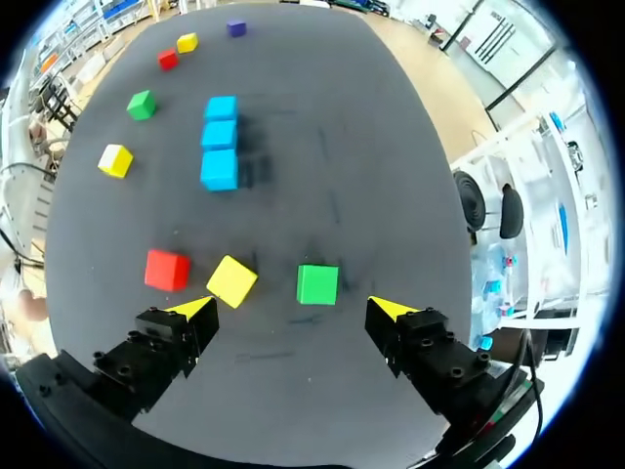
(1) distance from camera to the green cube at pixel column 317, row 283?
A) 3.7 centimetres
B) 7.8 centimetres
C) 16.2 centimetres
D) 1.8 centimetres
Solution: C)
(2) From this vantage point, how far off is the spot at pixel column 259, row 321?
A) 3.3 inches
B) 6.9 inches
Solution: B)
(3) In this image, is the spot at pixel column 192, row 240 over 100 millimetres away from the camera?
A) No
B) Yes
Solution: B)
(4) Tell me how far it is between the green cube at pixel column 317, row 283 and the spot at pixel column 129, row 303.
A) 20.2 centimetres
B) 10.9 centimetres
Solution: A)
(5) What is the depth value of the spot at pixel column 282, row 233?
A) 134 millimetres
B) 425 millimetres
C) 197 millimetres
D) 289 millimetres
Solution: C)
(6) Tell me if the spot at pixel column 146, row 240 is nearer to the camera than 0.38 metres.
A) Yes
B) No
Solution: A)
